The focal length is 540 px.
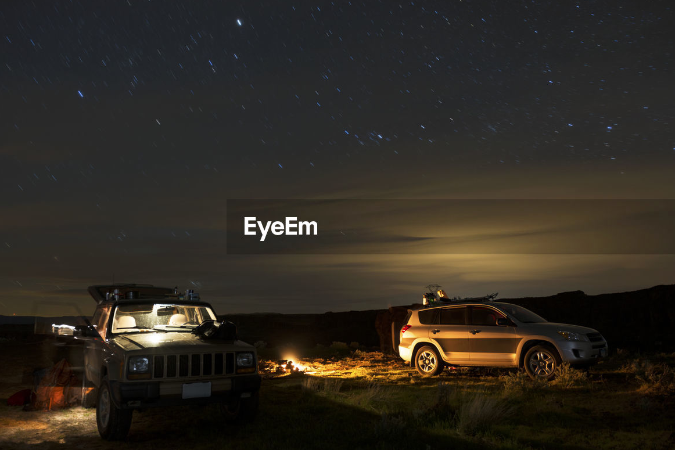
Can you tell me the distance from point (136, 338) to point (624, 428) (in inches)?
288

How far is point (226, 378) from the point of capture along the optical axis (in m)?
7.70

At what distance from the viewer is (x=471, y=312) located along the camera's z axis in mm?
12981

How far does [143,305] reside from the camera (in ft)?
30.1

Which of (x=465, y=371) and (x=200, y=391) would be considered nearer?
(x=200, y=391)

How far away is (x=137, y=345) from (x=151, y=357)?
382 millimetres

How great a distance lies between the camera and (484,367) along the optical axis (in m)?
13.7

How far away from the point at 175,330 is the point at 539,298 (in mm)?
37633

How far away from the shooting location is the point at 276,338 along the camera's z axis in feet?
150

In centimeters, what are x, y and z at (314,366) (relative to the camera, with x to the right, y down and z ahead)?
(-76, 469, 1769)

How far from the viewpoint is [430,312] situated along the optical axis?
542 inches

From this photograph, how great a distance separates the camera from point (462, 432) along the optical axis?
779 centimetres

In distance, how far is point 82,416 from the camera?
940 cm

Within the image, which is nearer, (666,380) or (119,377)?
(119,377)

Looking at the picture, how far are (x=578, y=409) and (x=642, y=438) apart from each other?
5.46 ft

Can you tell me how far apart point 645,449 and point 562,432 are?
1.12 metres

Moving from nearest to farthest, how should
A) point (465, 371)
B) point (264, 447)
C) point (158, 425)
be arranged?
1. point (264, 447)
2. point (158, 425)
3. point (465, 371)

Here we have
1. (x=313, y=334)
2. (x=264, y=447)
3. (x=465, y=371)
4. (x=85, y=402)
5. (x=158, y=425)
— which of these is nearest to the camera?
(x=264, y=447)

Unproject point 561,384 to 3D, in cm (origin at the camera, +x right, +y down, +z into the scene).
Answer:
(449, 322, 1076)

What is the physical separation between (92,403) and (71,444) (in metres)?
3.11

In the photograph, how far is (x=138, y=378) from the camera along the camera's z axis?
23.7 feet

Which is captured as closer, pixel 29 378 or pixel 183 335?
pixel 183 335

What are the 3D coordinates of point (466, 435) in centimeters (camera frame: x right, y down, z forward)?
(184, 303, 767)
